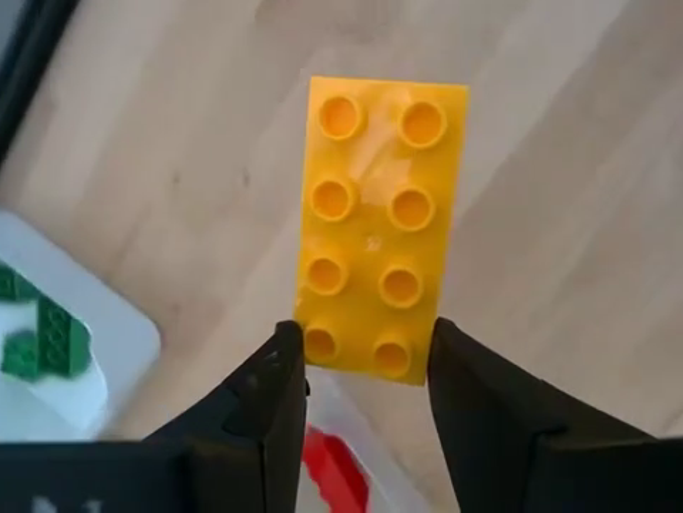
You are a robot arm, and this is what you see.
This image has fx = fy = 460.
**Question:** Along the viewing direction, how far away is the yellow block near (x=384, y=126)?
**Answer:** 9.3 cm

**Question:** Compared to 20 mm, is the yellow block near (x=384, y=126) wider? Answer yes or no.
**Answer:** Yes

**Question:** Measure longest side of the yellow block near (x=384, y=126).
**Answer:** 6.0 cm

